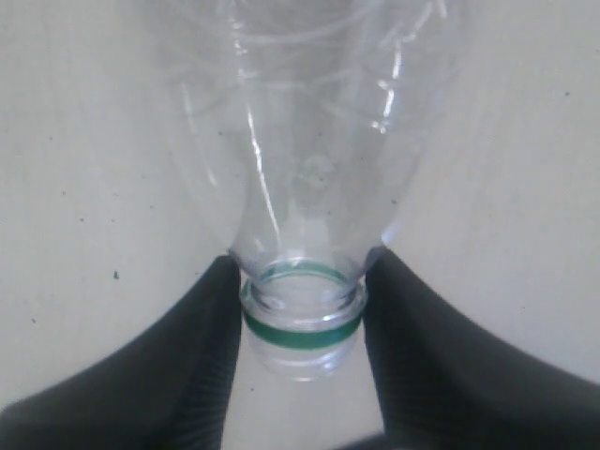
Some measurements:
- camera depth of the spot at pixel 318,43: 13 centimetres
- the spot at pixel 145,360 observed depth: 8 centimetres
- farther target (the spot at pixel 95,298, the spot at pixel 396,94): the spot at pixel 95,298
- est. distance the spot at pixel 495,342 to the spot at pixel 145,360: 6 centimetres
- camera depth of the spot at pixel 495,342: 8 centimetres
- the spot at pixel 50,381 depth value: 18 centimetres
